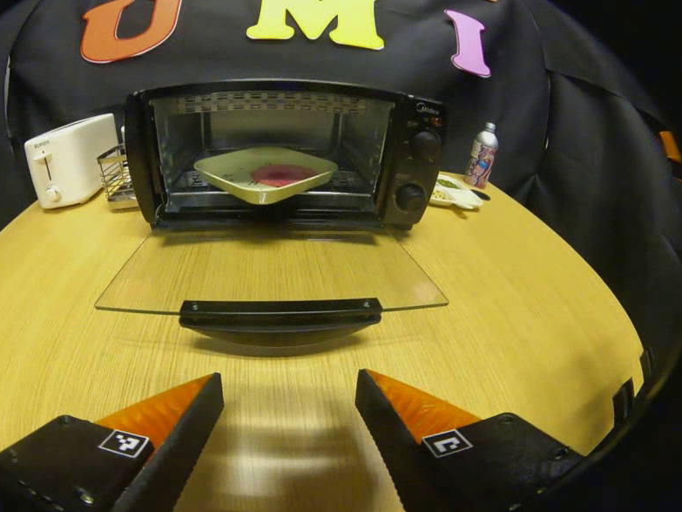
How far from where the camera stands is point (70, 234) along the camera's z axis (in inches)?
9.73

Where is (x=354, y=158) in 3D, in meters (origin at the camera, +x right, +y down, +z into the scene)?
(0.021, -0.144, 0.343)

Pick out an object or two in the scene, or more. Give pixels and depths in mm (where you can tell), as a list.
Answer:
- wire holder (113,174)
- dark handle (279,313): 165 mm
- wooden table (27,326)
- black electric oven (418,160): 270 mm
- pale square plate (236,175): 288 mm
- white toaster (63,159)

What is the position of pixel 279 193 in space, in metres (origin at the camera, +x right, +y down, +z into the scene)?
(-0.058, -0.069, 0.256)

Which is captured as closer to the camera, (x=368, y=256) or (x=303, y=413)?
(x=303, y=413)

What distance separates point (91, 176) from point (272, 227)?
1.201 ft

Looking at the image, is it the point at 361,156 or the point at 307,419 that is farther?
the point at 361,156

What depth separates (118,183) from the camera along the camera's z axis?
31.8cm

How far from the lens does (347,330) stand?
0.591 feet

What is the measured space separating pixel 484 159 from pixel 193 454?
2.252ft

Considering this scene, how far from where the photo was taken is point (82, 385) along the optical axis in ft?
0.372

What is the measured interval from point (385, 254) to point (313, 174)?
12.8cm

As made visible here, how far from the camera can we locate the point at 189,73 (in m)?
0.417

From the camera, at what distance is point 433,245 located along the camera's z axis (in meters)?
0.337

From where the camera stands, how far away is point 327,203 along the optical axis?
0.300m

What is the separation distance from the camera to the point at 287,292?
23.8cm

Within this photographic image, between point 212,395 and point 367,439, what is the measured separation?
102 millimetres
